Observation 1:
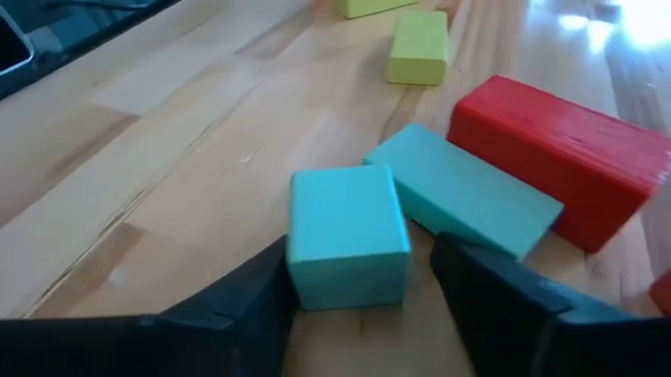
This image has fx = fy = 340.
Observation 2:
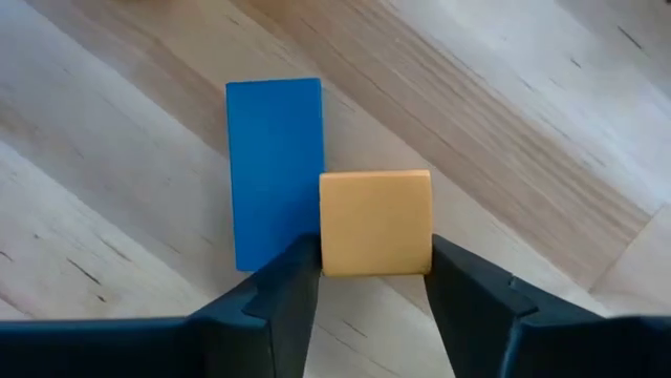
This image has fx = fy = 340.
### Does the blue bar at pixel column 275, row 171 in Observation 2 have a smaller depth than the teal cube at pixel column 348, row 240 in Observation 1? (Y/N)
N

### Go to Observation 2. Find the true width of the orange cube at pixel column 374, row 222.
0.030 meters

